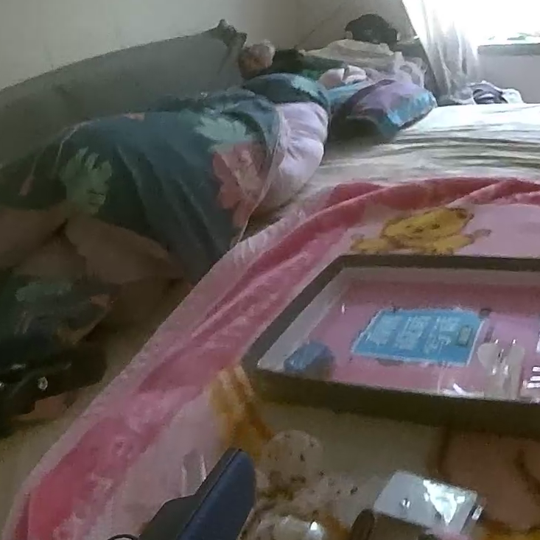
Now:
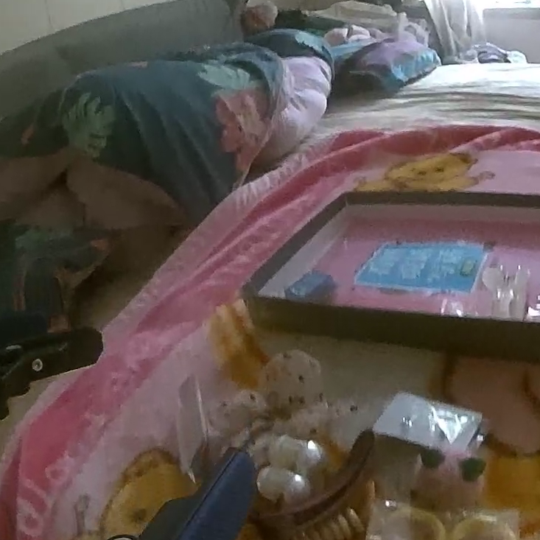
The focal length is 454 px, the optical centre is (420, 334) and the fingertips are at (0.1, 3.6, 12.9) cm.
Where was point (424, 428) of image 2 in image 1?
[422, 508]
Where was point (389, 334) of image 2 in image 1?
[387, 409]
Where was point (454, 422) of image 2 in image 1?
[451, 502]
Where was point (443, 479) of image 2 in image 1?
out of view
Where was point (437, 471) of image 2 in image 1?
out of view
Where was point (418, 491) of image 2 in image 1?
out of view
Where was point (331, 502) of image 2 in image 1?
out of view
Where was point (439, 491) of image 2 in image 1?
out of view
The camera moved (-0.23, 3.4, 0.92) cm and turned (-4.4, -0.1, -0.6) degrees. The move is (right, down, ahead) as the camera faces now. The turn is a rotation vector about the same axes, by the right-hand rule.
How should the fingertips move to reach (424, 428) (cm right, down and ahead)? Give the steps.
In image 1: (422, 508)
Lens distortion: too large to triangulate
Depth by eye: about 28.6 cm
Right of the camera = (x - centre x) * depth / focal length = (424 - 420) * 28.6 / 454 = 0.3 cm
Down from the camera = (y - centre y) * depth / focal length = (428 - 334) * 28.6 / 454 = 5.9 cm
From the fingertips = (right, down, depth) - fingertips = (0.3, 5.9, 28.6) - (0.1, 3.6, 12.9) = (0.2, 2.3, 15.7) cm
Would the fingertips close on that exact spot? no
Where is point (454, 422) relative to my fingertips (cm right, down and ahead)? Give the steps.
In image 1: (451, 502)
Lens distortion: too large to triangulate
Depth by eye: about 28.9 cm
Right of the camera = (x - centre x) * depth / focal length = (454 - 420) * 28.9 / 454 = 2.2 cm
Down from the camera = (y - centre y) * depth / focal length = (422 - 334) * 28.9 / 454 = 5.6 cm
From the fingertips = (right, down, depth) - fingertips = (2.2, 5.6, 28.9) - (0.1, 3.6, 12.9) = (2.1, 2.0, 16.0) cm
Would the fingertips close on that exact spot? no
